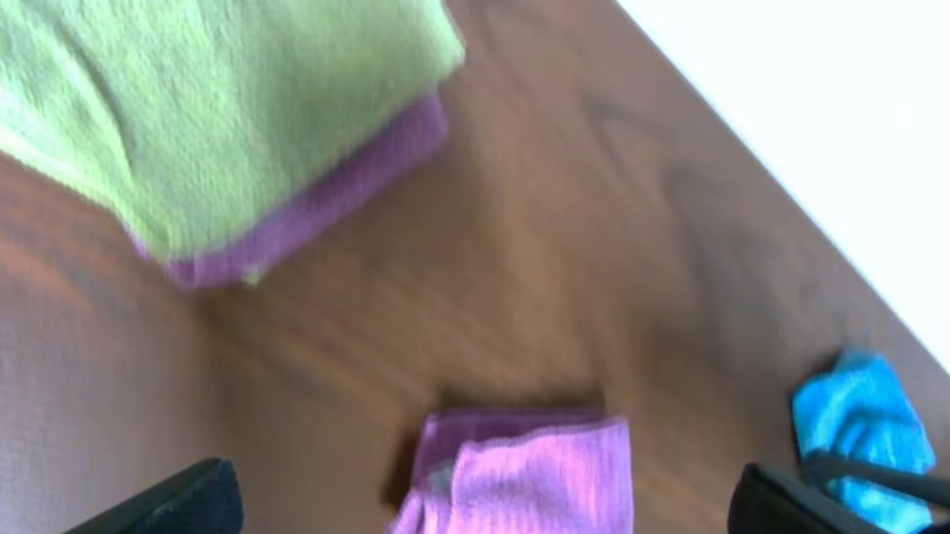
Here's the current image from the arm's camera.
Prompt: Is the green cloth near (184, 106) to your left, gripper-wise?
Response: Yes

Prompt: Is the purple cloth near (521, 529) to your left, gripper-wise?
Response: No

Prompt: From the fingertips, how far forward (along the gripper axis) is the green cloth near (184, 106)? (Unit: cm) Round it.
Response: Roughly 10 centimetres

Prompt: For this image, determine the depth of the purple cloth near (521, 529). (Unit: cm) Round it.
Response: Roughly 25 centimetres

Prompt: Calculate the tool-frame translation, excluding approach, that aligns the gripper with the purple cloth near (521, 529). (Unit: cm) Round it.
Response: 2 centimetres to the right, 14 centimetres down

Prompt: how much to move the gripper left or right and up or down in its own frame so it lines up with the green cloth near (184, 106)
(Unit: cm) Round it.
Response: 9 centimetres to the left, 5 centimetres up

